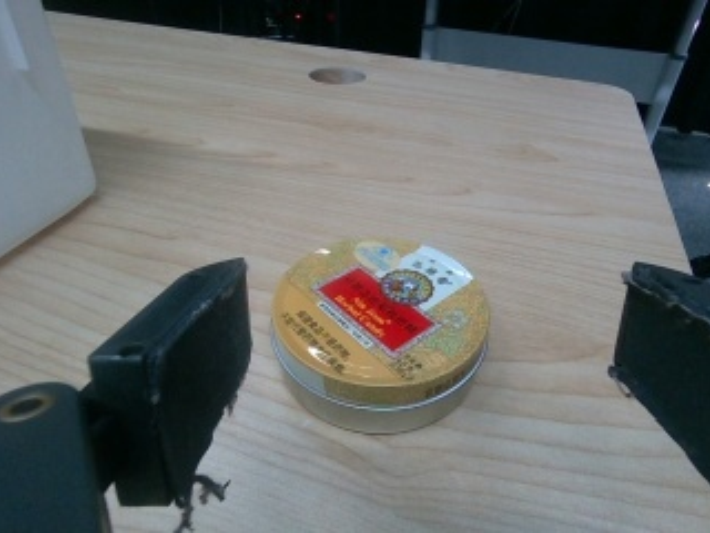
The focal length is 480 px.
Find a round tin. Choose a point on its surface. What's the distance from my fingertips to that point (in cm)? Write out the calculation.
Where the fingertips would meet: pixel (423, 294), depth ≈ 11.2 cm
Round tin: pixel (380, 312), depth ≈ 15.2 cm
Forward = object depth − fingertip depth = 15.2 − 11.2 = 4.0 cm
Right of the fingertips ≈ -1.0 cm
Down from the fingertips ≈ 0.8 cm
Distance = √(forward² + right² + down²) = √(4.0² + (-1.0)² + 0.8²) = 4.2 cm
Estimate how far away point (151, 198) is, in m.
0.242
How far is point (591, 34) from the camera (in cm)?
168.4
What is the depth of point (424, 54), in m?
1.552
